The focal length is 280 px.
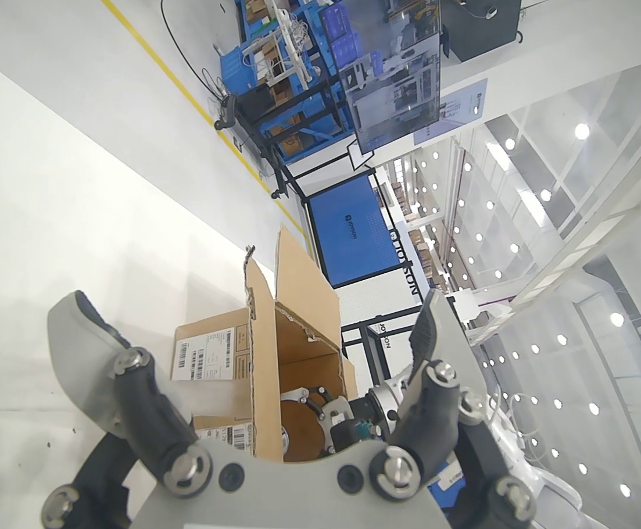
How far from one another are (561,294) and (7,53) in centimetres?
735.4

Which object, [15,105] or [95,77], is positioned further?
[95,77]

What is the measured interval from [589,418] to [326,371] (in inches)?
295.66

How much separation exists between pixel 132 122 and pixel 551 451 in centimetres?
889.1

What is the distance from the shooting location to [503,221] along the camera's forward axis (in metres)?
5.541

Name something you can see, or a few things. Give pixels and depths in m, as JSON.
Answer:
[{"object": "box", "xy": [296, 342], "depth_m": 0.475}]

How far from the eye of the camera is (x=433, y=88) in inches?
103.11

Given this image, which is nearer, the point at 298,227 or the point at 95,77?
the point at 95,77

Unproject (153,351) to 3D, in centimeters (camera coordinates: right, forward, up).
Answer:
(-21.6, 33.1, -11.2)

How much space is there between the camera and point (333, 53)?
2.184 meters

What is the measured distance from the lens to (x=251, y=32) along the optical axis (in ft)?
13.911

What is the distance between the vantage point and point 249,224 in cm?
227.6

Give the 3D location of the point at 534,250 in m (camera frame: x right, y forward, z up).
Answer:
(3.789, 5.152, 0.241)

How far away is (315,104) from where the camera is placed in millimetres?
2951

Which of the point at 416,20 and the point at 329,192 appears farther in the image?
the point at 329,192

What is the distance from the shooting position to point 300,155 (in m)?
3.581

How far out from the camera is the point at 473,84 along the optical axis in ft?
10.880

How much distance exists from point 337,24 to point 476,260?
564.7cm
